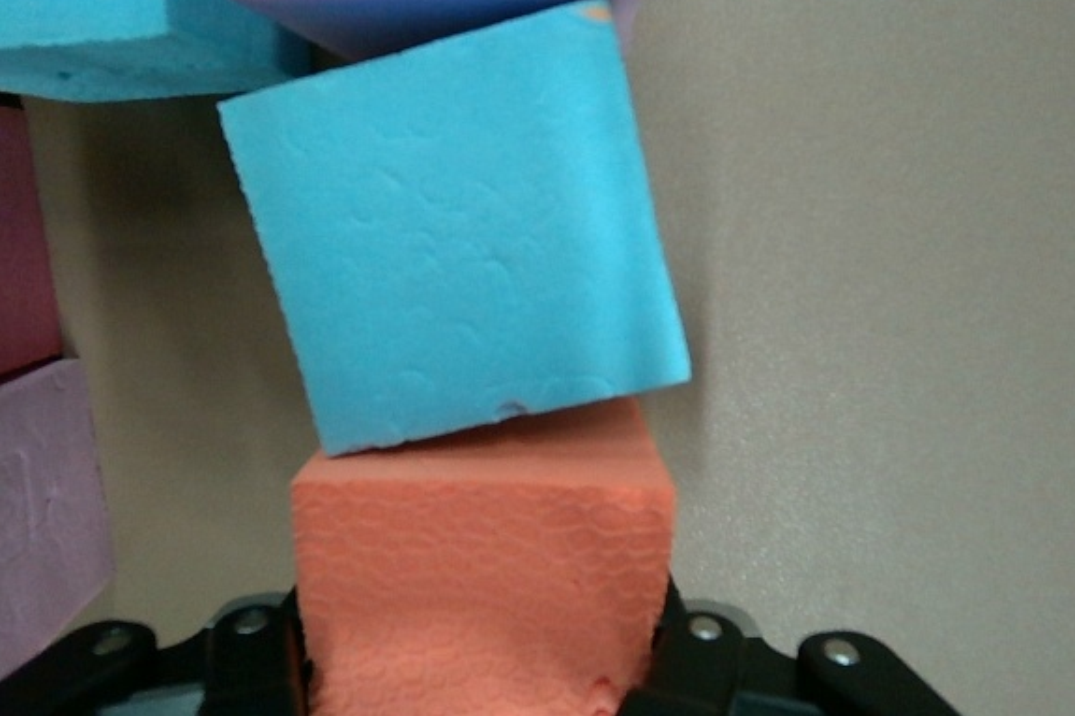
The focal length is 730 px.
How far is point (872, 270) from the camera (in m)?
0.16
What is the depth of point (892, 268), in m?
0.16
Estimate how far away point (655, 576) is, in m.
0.11
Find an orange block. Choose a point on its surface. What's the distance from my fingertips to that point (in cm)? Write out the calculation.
Where the fingertips would meet: pixel (497, 582), depth ≈ 16.4 cm
Orange block: pixel (485, 567), depth ≈ 11.2 cm
Ahead = object depth - fingertip depth = 11.2 - 16.4 = -5.2 cm
Right of the fingertips ≈ 0.1 cm
Down from the fingertips ≈ -2.2 cm
Straight-line distance = √(ahead² + right² + down²) = √((-5.2)² + 0.1² + (-2.2)²) = 5.6 cm
